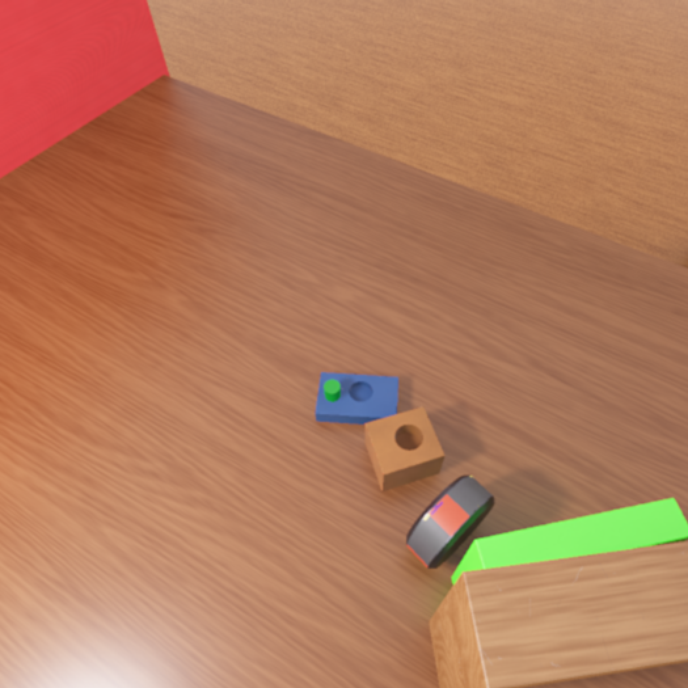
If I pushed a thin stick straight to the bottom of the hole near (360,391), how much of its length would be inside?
0.8 cm
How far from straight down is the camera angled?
36 degrees
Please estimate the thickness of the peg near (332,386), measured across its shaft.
1.7 cm
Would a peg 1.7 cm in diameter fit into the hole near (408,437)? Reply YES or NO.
YES
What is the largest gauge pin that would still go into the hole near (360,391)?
2.6 cm
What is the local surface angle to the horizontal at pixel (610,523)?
0 degrees
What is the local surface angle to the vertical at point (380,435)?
90 degrees
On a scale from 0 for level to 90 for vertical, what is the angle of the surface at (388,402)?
0 degrees
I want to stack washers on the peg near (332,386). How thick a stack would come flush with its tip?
1.8 cm
